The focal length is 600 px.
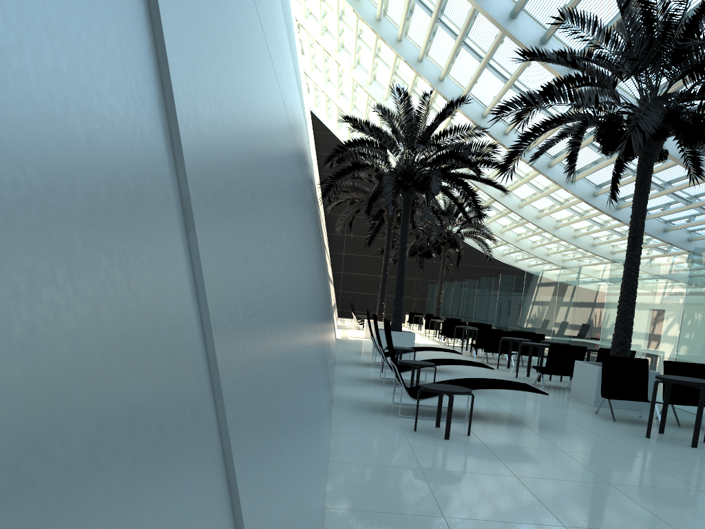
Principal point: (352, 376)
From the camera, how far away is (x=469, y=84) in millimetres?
19224

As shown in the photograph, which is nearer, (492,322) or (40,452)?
(40,452)

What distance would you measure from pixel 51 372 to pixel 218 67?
1631 millimetres

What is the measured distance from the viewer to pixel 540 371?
11721 millimetres

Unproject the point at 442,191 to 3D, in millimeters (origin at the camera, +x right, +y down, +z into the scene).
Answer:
(2427, -4998, 16215)

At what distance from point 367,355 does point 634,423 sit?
7711 millimetres

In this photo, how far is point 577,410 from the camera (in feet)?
30.1

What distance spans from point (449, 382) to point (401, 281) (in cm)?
794

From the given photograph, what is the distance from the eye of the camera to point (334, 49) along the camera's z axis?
85.4 ft

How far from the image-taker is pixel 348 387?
941cm

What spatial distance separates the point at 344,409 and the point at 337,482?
9.88 ft

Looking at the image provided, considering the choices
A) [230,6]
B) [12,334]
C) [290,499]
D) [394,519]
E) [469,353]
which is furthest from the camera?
[469,353]

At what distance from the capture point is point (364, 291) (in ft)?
131

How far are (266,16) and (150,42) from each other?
4395 mm

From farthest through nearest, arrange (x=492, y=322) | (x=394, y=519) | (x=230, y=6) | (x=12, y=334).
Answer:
(x=492, y=322)
(x=394, y=519)
(x=230, y=6)
(x=12, y=334)

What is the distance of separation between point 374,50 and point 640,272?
15594 millimetres

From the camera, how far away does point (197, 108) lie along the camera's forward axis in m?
1.48

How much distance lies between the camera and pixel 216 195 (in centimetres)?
158

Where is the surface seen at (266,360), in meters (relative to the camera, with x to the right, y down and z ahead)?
(-0.30, -0.06, 2.11)

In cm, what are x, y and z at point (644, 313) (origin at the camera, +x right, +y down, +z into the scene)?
(570, -123, 1173)

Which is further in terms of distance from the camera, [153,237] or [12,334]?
[153,237]

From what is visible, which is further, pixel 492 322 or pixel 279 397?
pixel 492 322

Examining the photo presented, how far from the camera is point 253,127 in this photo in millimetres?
2747
